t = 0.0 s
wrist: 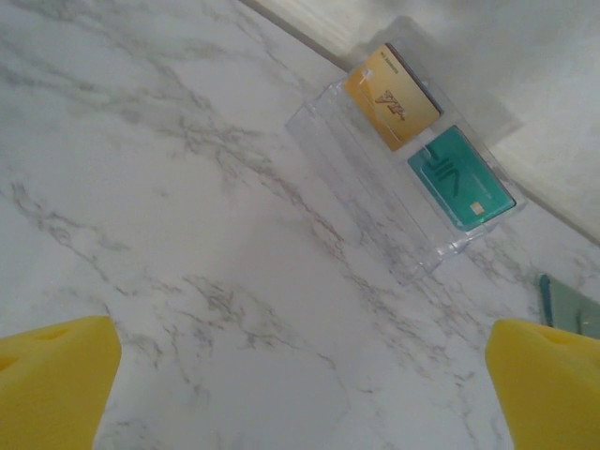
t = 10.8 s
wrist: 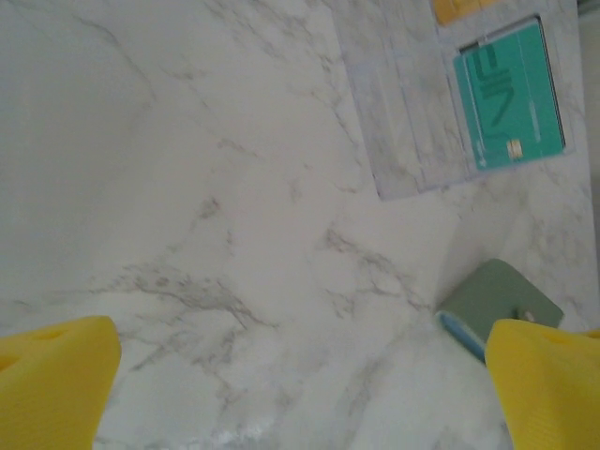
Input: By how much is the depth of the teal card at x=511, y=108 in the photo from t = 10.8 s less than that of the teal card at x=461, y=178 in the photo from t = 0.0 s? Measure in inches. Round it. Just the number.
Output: 3
